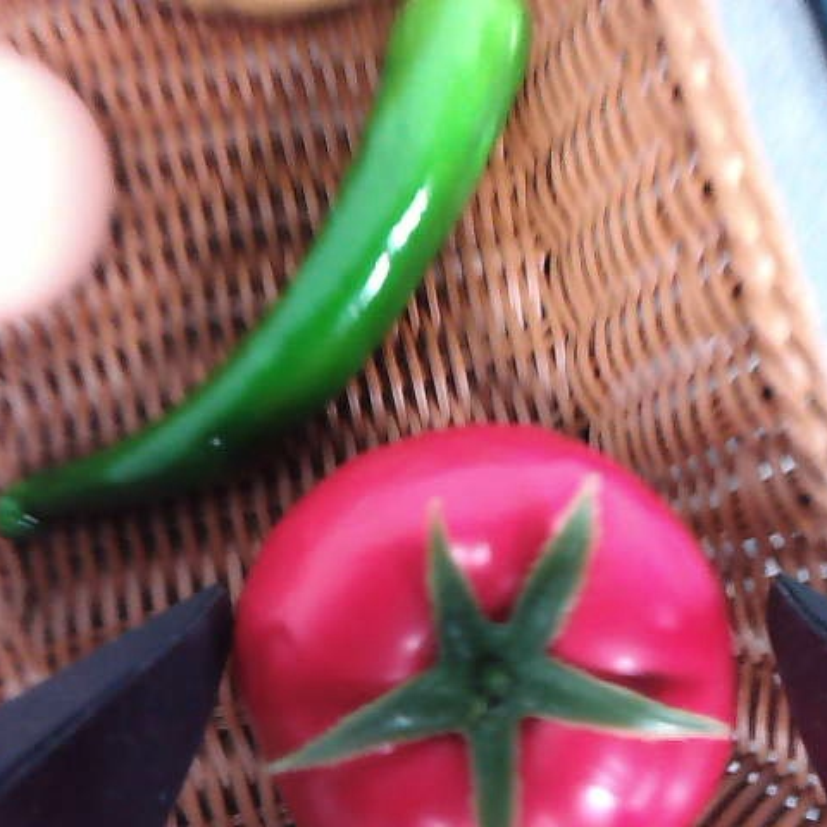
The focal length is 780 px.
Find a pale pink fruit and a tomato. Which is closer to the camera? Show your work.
Pale pink fruit: pixel (6, 183), depth ≈ 15.1 cm
Tomato: pixel (490, 622), depth ≈ 11.2 cm
Comparison: 11.2 < 15.1
Answer: tomato
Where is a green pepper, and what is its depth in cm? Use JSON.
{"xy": [352, 261], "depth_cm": 16.7}
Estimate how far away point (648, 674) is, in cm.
11.6
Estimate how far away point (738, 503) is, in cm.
15.8
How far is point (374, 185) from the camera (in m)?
0.17
